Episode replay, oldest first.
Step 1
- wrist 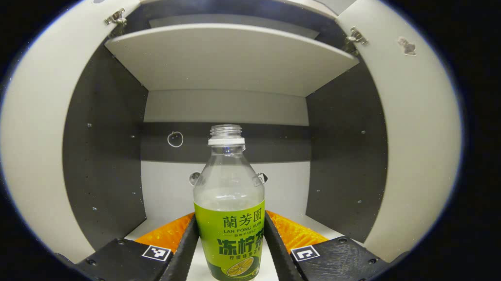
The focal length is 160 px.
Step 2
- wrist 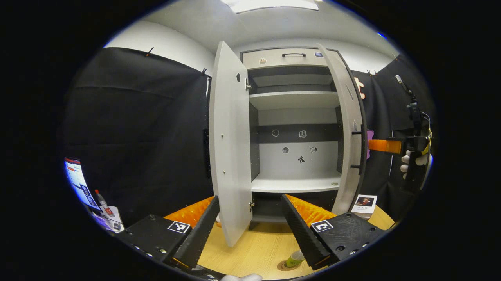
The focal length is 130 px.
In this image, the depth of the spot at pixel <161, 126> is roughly 28.0 in.
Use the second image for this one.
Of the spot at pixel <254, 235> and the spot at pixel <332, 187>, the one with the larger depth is the spot at pixel <254, 235>.
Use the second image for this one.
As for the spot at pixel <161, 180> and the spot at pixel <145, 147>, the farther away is the spot at pixel <161, 180>.
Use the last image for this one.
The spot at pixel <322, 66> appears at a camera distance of 14.9 in.
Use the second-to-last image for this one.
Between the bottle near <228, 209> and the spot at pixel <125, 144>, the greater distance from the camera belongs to the spot at pixel <125, 144>.
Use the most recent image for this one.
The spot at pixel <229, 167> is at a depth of 12.1 in.
